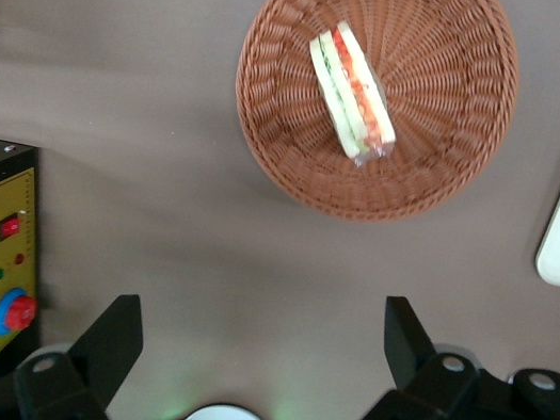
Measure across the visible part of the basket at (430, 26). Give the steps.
True size: about 28.9 cm
Edge pixels: (237, 80), (516, 80)
Apparent size = 516 - 237 = 279 px
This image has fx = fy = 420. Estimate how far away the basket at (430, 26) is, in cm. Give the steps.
Depth = focal length * true size / apparent size = 420 * 28.9 / 279 = 43.5 cm
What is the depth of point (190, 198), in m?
0.542
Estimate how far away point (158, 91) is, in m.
0.501
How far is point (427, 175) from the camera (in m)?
0.485
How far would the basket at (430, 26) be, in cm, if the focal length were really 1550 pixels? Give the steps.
Depth = focal length * true size / apparent size = 1550 * 28.9 / 279 = 160.6 cm
